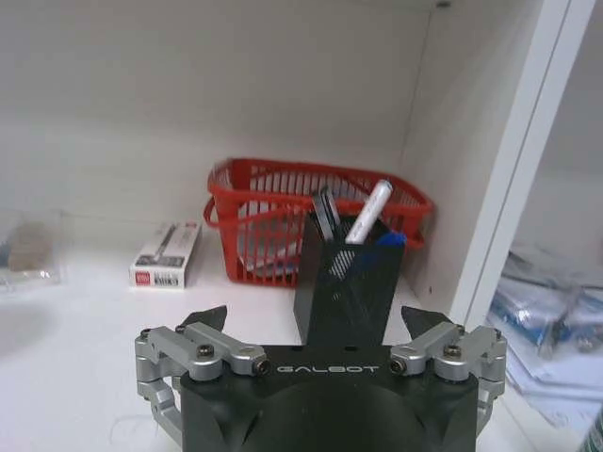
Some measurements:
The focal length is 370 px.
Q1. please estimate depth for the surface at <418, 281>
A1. 0.436 meters

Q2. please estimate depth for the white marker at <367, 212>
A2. 0.343 meters

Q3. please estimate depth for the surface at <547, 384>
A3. 0.309 meters

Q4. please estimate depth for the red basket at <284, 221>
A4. 0.377 meters

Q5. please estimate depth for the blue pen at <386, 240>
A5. 0.306 meters

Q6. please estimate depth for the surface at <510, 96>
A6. 0.291 meters

